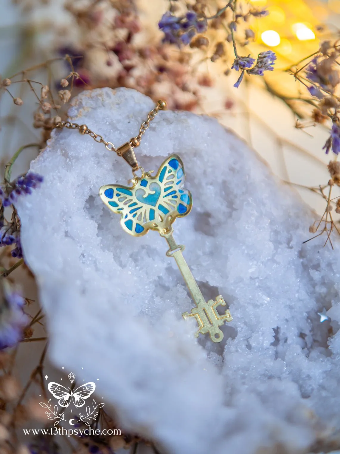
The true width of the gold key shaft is 0.012 meters.
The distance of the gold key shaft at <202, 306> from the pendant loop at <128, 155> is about 0.047 meters.
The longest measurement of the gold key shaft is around 0.033 meters.
